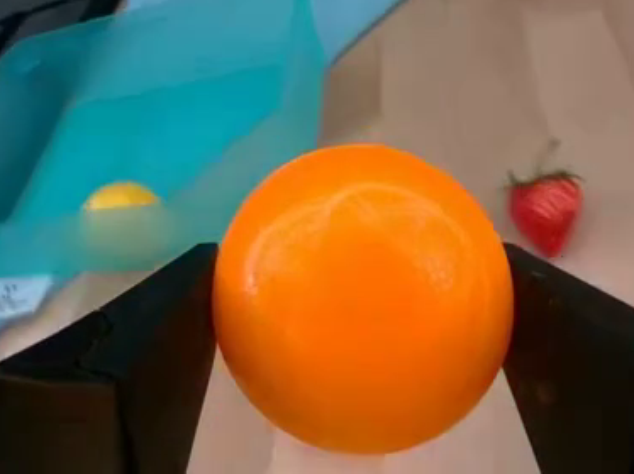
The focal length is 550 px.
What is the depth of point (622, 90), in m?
0.290
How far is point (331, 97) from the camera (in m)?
0.369
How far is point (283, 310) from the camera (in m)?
0.081
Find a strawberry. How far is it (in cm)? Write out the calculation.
Position in the image: (545, 210)
Endpoints: (511, 214), (580, 214)
Apparent size = 580 − 511 = 69 px
Physical size ≈ 2.8 cm
Distance = focal length × physical size ÷ apparent size = 550 × 2.8 ÷ 69 = 22.3 cm
